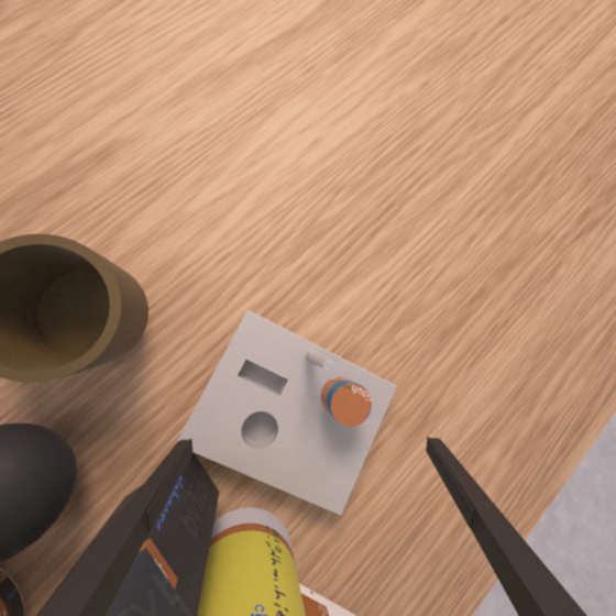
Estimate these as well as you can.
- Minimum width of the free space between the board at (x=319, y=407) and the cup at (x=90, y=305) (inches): 1.8
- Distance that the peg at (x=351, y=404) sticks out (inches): 0.9
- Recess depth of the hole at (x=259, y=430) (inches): 0.5
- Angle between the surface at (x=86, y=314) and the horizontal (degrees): 0
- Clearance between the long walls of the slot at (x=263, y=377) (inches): 0.4
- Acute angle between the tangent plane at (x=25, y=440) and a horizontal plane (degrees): 76
